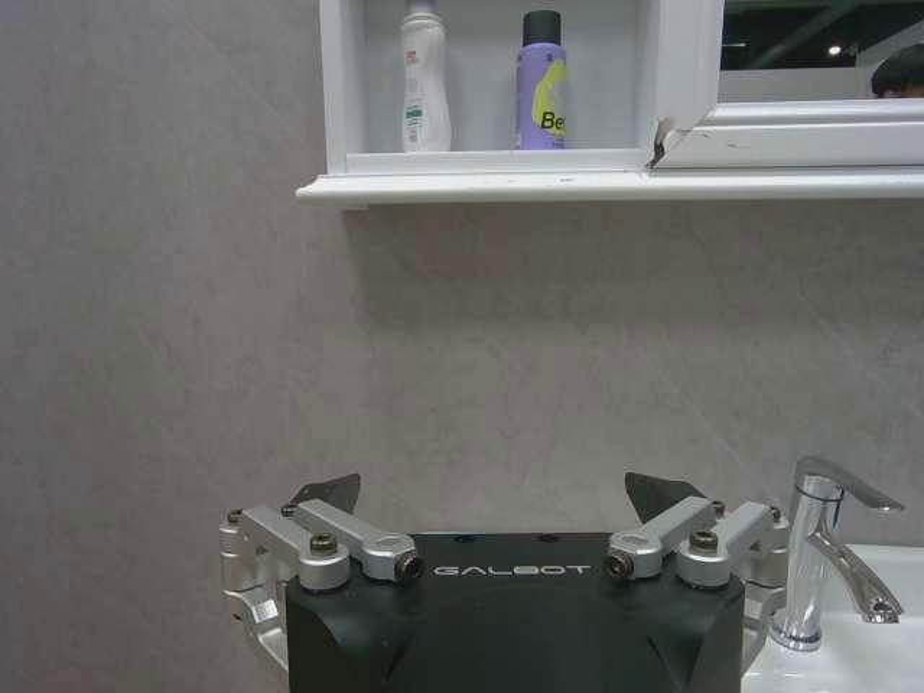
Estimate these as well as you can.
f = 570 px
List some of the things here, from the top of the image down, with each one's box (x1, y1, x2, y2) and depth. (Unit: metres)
1. white plastic bottle: [401, 0, 452, 152], 0.510 m
2. white wall cabinet: [297, 0, 924, 206], 0.493 m
3. mirror: [719, 0, 924, 103], 0.520 m
4. purple spray bottle: [517, 10, 567, 150], 0.497 m
5. chrome faucet: [770, 456, 904, 651], 0.519 m

